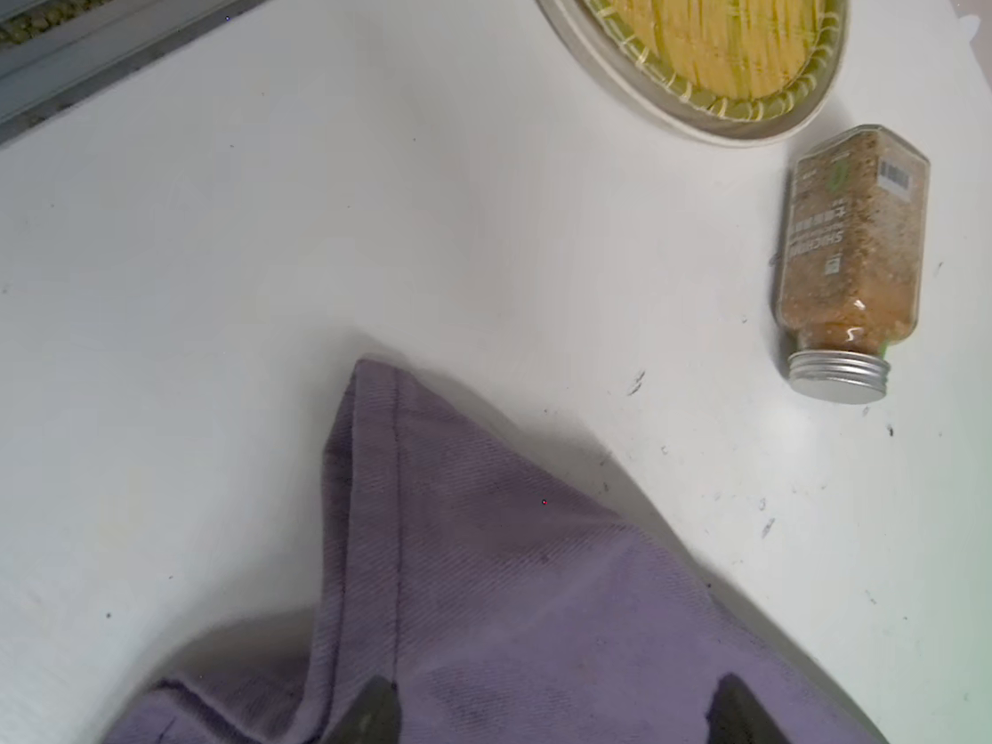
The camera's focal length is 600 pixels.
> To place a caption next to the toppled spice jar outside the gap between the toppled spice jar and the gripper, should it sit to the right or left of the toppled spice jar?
right
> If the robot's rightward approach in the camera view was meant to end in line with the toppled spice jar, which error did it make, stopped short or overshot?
stopped short
